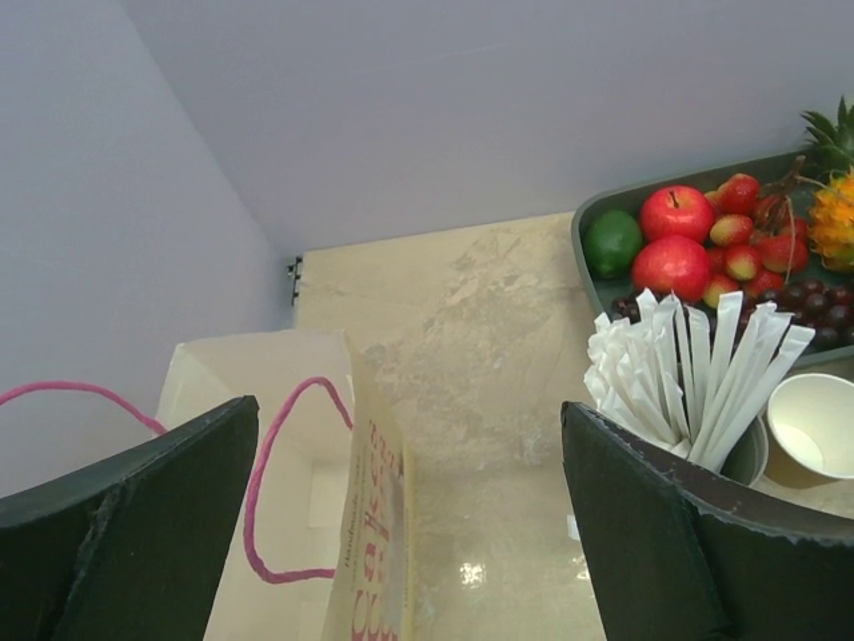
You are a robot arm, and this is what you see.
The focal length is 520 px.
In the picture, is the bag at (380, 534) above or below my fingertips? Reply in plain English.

The bag at (380, 534) appears below the fingertips in the picture.

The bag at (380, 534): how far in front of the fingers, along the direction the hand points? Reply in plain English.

The forward distance from the fingertips along the gripper's pointing direction to the bag at (380, 534) is 1.7 in.

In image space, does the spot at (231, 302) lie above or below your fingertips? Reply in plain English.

The spot at (231, 302) appears above the fingertips in the photo.

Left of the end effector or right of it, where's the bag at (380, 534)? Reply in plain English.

Compared with the jaws, the bag at (380, 534) is off to the left.

